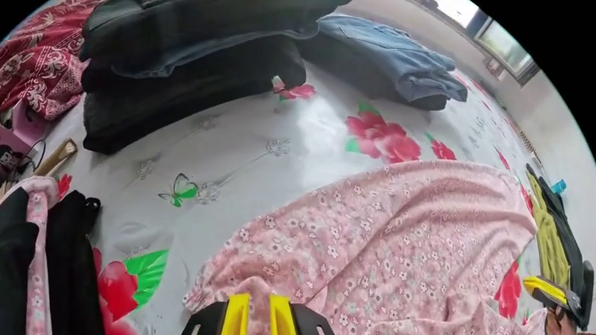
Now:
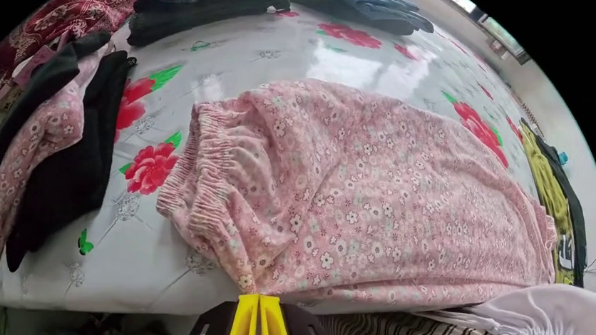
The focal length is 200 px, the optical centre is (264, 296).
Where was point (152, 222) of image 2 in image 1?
out of view
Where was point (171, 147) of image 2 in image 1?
out of view
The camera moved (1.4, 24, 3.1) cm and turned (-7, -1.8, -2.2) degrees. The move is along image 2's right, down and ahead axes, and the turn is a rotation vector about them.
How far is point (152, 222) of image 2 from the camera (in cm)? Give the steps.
In image 1: out of view, so can't triangulate
Estimated depth ≈ 18.1 cm
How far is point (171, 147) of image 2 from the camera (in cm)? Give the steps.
In image 1: out of view, so can't triangulate
Estimated depth ≈ 17.9 cm
